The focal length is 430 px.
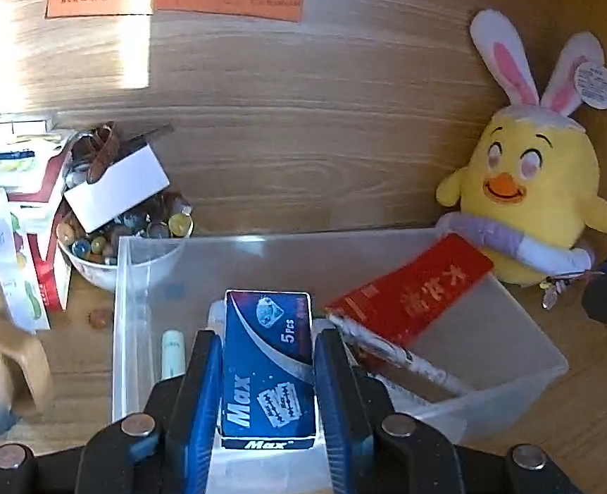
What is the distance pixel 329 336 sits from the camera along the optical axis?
0.117m

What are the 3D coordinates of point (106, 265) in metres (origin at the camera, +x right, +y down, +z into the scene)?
(-0.138, 0.014, 0.283)

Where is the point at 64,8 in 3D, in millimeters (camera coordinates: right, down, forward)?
(-180, -183, 256)

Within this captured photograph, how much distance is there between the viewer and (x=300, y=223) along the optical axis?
445 mm

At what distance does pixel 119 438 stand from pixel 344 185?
1.271 feet

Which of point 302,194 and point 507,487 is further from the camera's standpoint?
point 302,194

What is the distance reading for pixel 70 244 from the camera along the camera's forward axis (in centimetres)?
28.7

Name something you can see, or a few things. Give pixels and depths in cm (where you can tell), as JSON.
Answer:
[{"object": "pale tube", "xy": [172, 345], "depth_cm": 27.3}, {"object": "clear plastic bin", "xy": [496, 398]}, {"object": "red packet", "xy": [412, 297], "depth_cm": 31.0}, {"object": "small blue box", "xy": [269, 367], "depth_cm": 12.2}]

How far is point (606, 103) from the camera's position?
34.6 cm

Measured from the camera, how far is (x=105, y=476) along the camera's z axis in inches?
2.47

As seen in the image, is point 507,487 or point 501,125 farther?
point 501,125

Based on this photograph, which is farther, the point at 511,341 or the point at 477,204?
the point at 477,204

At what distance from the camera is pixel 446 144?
45.3 centimetres

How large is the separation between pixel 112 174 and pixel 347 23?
236mm

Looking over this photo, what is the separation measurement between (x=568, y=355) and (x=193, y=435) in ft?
1.248

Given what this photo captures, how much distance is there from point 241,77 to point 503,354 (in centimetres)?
29.6

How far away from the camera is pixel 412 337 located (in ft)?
0.950

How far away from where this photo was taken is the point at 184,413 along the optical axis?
0.280 feet
